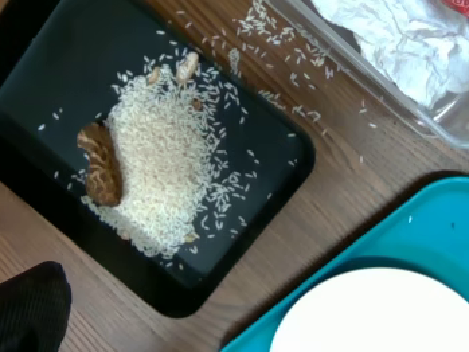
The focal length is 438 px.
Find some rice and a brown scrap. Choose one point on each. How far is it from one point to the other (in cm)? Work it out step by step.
Rice: pixel (164, 152), depth ≈ 37.3 cm
Brown scrap: pixel (101, 160), depth ≈ 36.3 cm
Offset in the image plane ≈ 5.1 cm
Depth offset = 37.3 − 36.3 = 1.0 cm
Distance = √(offset in the image plane² + depth offset²) = √(5.1² + 1.0²) = 5.2 cm
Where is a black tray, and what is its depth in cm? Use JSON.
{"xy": [11, 79], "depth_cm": 38.3}
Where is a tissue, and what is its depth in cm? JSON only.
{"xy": [386, 12], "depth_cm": 31.1}
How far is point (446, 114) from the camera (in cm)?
33.9
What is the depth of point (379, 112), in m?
0.36
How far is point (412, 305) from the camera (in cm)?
35.7
